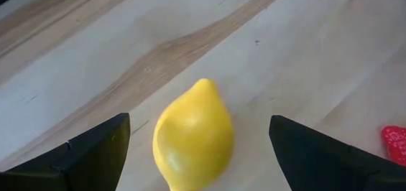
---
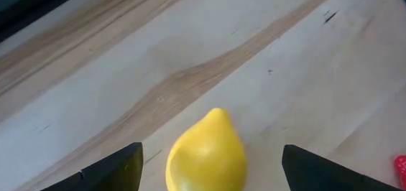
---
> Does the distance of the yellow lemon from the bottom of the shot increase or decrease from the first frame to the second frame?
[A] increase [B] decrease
B
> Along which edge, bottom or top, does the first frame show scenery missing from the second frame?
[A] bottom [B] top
A
